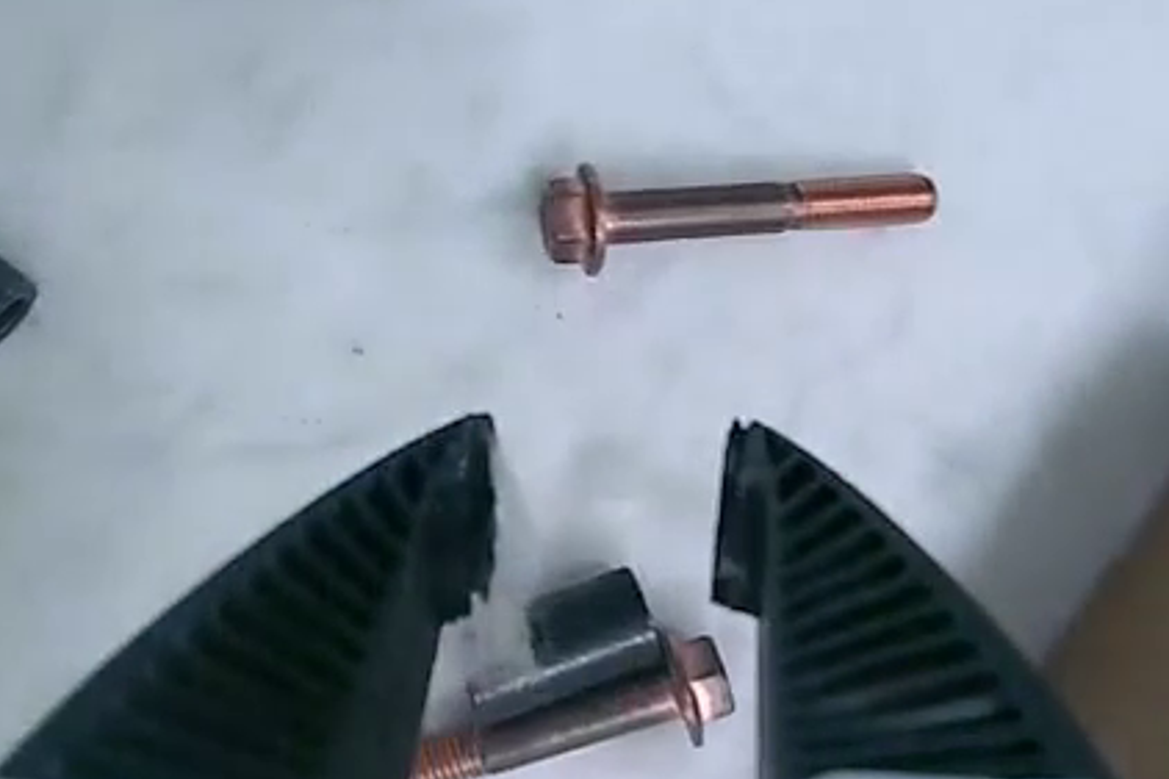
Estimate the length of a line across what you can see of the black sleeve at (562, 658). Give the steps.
Real span: about 1.7 cm
Edge pixels: (542, 596), (574, 693)
Span in pixels = sqrt((574 - 542)^2 + (693 - 596)^2) = 102 px
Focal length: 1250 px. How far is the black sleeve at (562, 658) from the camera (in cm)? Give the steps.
Distance = focal length * real span / span in pixels = 1250 * 1.7 / 102 = 20.8 cm
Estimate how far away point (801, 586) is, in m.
0.104
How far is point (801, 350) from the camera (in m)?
0.230
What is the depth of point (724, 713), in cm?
22.1
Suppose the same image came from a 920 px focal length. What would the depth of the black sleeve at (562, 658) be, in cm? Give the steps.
Distance = focal length * real span / span in pixels = 920 * 1.7 / 102 = 15.3 cm
